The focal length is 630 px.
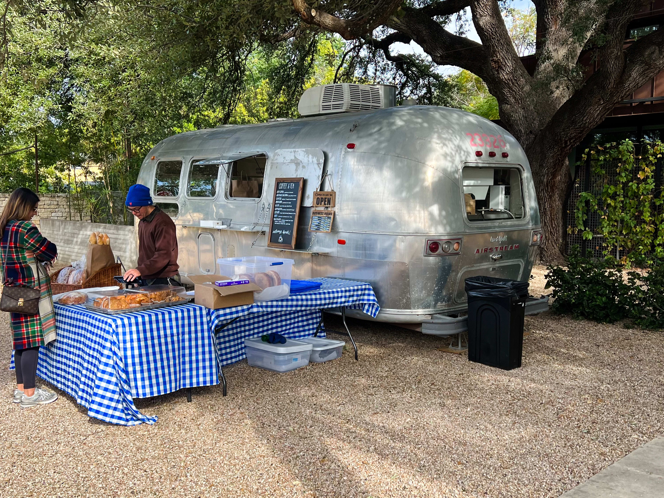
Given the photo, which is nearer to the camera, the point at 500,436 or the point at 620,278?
the point at 500,436

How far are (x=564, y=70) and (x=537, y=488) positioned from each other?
8.13 meters

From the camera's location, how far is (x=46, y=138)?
14773mm

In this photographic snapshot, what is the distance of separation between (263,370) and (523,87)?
26.2ft

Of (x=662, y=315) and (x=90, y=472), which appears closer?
(x=90, y=472)

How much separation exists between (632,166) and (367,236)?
7743 millimetres

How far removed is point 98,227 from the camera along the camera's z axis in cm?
1344

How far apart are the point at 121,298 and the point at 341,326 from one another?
10.9ft

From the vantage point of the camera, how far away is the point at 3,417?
15.8ft

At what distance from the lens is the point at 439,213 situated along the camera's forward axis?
6141mm

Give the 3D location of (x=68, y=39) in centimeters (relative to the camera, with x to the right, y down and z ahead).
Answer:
(-329, -262, 789)

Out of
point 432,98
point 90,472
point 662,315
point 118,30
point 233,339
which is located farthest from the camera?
point 432,98

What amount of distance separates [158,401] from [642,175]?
995cm

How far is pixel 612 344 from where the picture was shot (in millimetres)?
6902

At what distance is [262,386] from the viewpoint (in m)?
5.54

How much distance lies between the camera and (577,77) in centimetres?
1017

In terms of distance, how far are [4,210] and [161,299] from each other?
1366 mm

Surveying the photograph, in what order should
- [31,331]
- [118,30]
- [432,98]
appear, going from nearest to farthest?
[31,331] < [118,30] < [432,98]

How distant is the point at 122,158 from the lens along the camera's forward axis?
15359 millimetres

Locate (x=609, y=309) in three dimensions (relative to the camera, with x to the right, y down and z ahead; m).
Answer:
(3.46, 0.75, 7.89)

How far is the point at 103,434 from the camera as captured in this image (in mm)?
4477

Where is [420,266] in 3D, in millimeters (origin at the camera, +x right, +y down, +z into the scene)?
(854, 172, 6094)

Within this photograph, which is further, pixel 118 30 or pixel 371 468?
pixel 118 30
